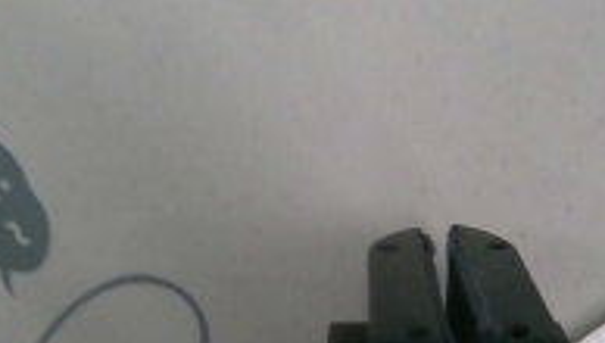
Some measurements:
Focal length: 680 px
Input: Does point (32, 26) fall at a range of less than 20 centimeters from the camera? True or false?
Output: True.
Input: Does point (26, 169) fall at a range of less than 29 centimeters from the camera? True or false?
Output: True.
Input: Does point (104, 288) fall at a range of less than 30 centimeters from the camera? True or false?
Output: True.
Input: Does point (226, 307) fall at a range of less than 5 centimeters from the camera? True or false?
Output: False.
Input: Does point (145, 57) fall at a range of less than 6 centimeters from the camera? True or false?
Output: False.
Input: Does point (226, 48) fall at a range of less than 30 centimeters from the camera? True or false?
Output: True.
